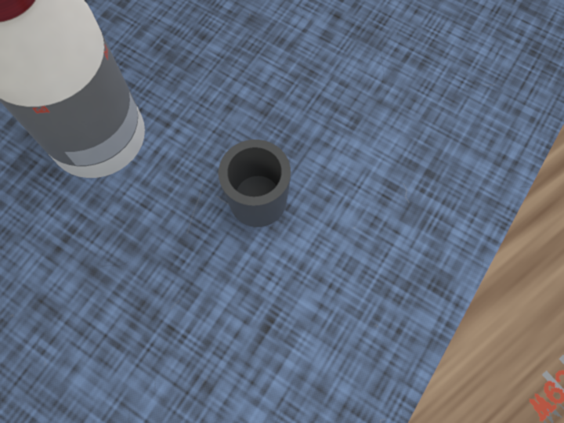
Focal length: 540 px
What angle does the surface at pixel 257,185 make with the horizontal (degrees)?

0

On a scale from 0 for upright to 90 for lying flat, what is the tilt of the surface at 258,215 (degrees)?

3

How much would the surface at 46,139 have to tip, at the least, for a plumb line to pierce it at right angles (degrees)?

90

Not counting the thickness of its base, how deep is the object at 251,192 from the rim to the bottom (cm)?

3.1

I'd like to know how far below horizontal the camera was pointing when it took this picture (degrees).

70

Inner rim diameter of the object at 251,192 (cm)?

2.6

